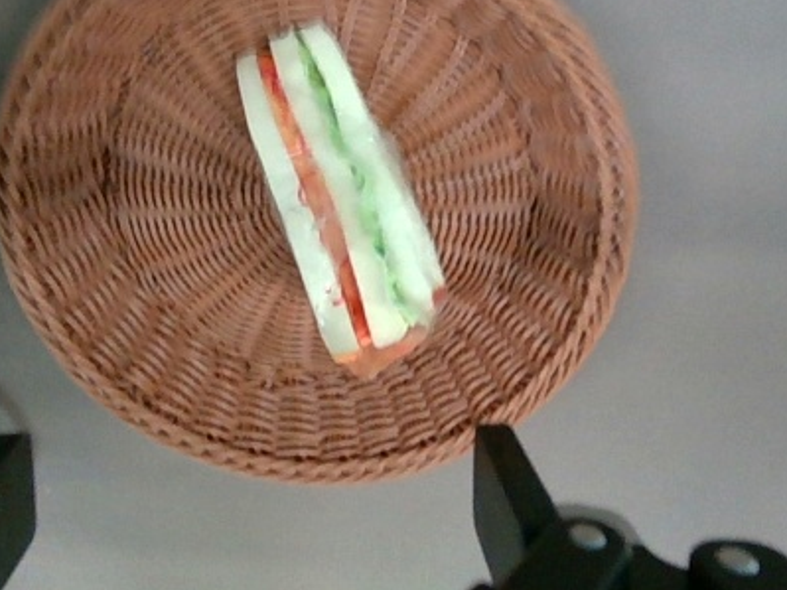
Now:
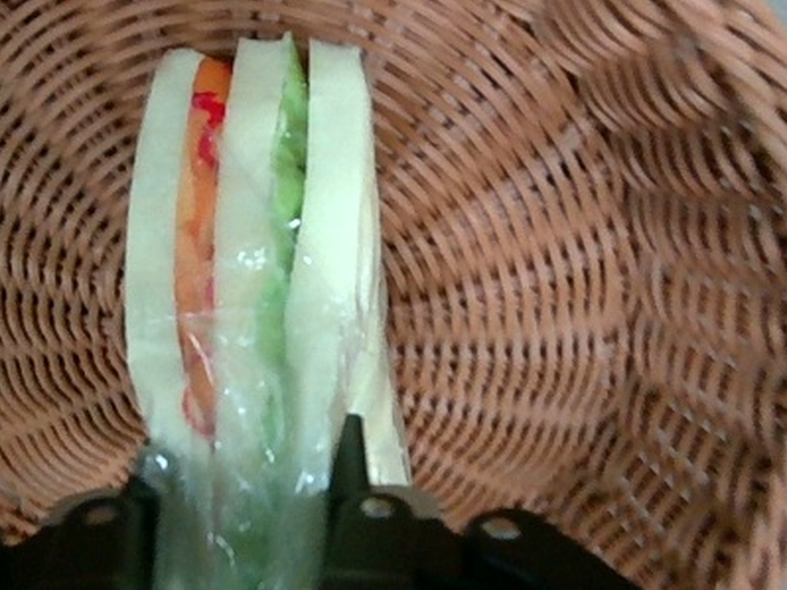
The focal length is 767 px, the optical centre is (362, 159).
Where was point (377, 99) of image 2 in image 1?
[351, 58]
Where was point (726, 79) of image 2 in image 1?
[501, 3]
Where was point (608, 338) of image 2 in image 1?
[516, 155]
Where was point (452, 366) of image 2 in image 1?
[443, 190]
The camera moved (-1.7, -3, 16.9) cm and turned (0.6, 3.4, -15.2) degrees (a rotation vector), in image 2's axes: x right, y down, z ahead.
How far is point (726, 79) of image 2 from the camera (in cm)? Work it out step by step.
Same point in image 1: (501, 3)
Lens distortion: small
Without the rotation = (501, 3) rotated by (-0.6, -3.4, 15.2) degrees = (489, 48)
Disparity in x = 489 − 726 = -237 px
Pixels from centre = 489 − 362 = 127 px
Depth = (focal length × move right − pixels from centre × move ahead) / disparity = (767 × (-1.7) − 127 × 16.9) / (-237) = (-1303.9 − 2146.3) / (-237) = -3450.2 / (-237) = 14.6 cm
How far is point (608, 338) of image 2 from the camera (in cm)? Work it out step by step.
Same point in image 1: (516, 155)
Lens distortion: small
Without the rotation = (516, 155) rotated by (-0.6, -3.4, 15.2) degrees = (464, 197)
Disparity in x = 464 − 608 = -144 px
Pixels from centre = 464 − 362 = 102 px
Depth = (focal length × move right − pixels from centre × move ahead) / disparity = (767 × (-1.7) − 102 × 16.9) / (-144) = (-1303.9 − 1723.8) / (-144) = -3027.7 / (-144) = 21.0 cm
